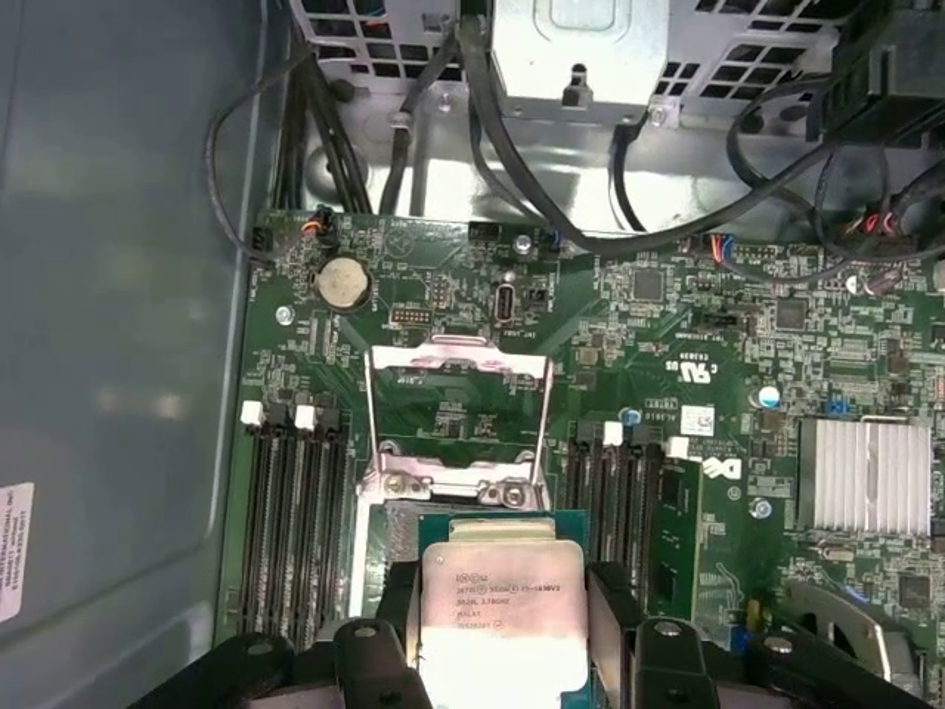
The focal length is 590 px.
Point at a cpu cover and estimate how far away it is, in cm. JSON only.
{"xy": [455, 356], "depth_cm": 23.5}
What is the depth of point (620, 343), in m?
0.235
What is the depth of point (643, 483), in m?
0.227
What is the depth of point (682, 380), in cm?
23.4
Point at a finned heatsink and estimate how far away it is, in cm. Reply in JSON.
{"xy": [864, 473], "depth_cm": 22.0}
